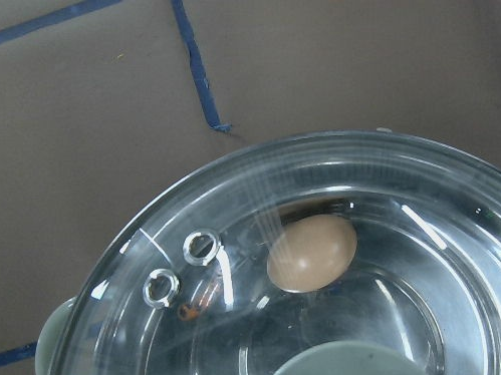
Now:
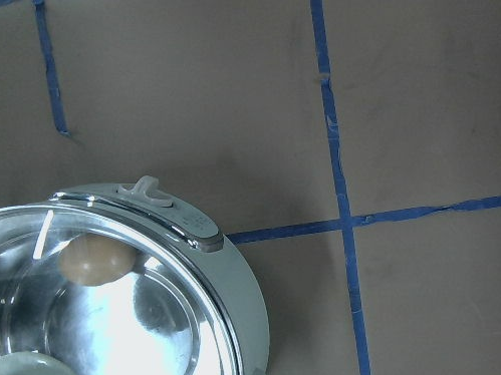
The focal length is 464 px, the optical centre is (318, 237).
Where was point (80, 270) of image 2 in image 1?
[298, 271]
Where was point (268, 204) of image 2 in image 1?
hidden
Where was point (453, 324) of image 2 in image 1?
out of view
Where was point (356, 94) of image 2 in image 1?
out of view
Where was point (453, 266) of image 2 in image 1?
out of view
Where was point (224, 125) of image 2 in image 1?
[407, 87]
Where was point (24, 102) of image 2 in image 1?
[167, 101]
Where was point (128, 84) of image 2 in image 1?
[287, 60]
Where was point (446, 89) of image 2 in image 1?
out of view
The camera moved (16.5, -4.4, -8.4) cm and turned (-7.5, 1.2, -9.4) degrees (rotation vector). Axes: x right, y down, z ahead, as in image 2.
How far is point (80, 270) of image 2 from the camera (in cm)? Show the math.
Match in image 1: (298, 271)
Lens distortion: small
Corrected for the turn = (298, 271) rotated by (7.5, -1.2, 9.4) degrees = (288, 206)
Disparity in x = 288 - 80 = 208 px
Pixels from centre = 288 - 318 = -30 px
Depth = (focal length * move right - pixels from centre * move ahead) / disparity = (464 * 16.5 - (-30) * (-8.4)) / 208 = (7656 - 252) / 208 = 7404 / 208 = 35.6 cm
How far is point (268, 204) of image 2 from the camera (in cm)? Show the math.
Match in image 1: hidden, so can't triangulate
Depth ≈ 42.2 cm
